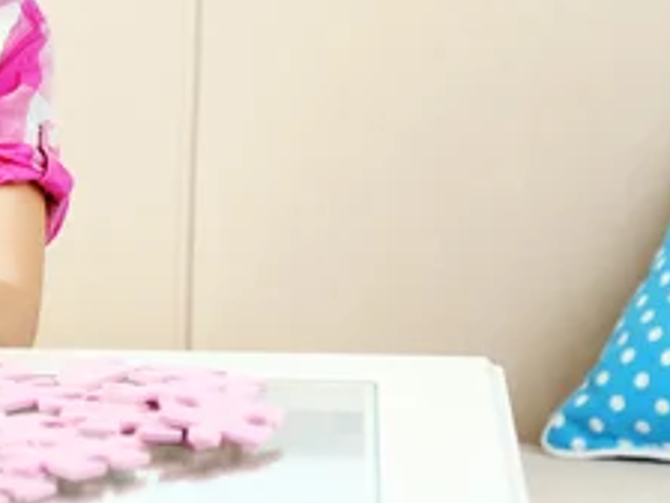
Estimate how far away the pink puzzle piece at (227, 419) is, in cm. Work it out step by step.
Opposite edges: (160, 415), (280, 417)
Physical size ~ 5.7 cm
Apparent size = sqrt((280 - 160)**2 + (417 - 415)**2) = 120 px
Focal length ~ 3990 px
Distance = focal length * physical size / apparent size = 3990 * 5.7 / 120 = 189.5 cm
